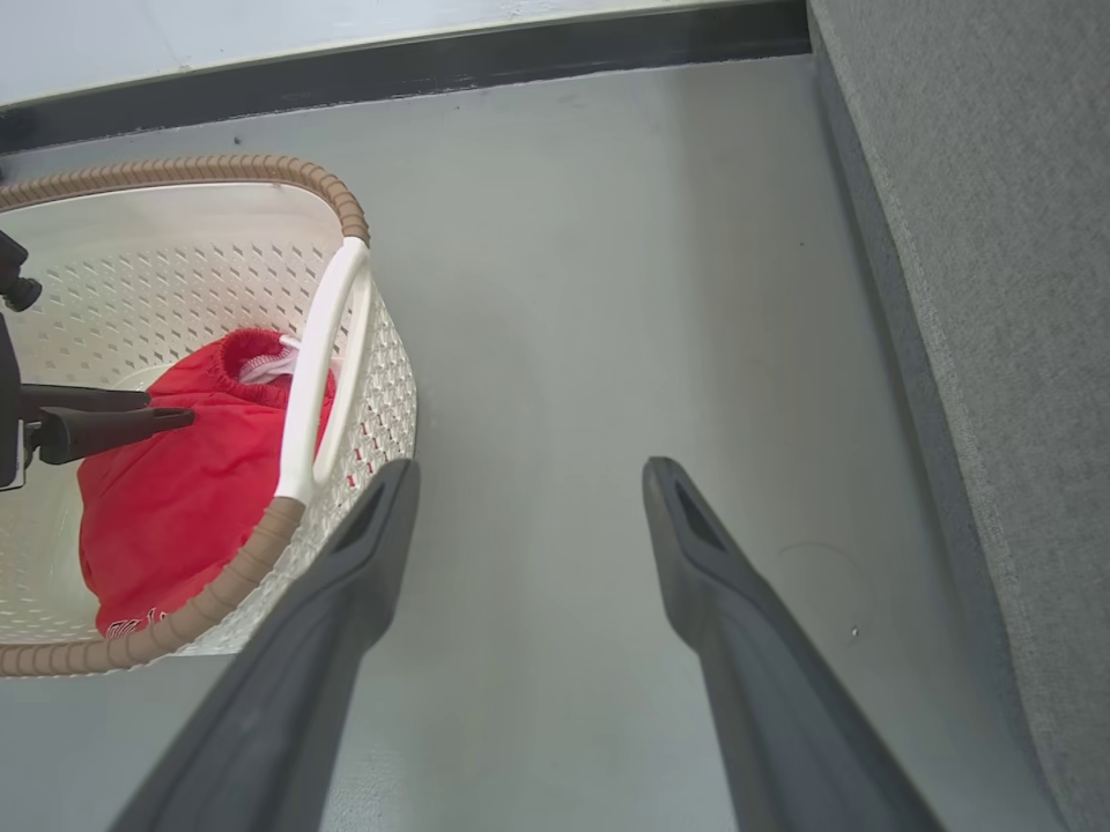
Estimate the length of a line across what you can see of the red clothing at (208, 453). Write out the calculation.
Real span ≈ 15.6 cm
Edges: (88, 586), (277, 378)
Apparent span = √((277 − 88)² + (586 − 378)²) = 281 px
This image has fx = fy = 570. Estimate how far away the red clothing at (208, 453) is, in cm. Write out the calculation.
Distance from the camera = focal length × real span ÷ apparent span = 570 × 15.6 ÷ 281 = 31.6 cm
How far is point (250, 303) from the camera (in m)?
0.349
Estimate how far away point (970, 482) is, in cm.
18.9
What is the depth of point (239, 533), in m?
0.304
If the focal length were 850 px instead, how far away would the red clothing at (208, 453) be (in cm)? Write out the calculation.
Distance from the camera = focal length × real span ÷ apparent span = 850 × 15.6 ÷ 281 = 47.2 cm
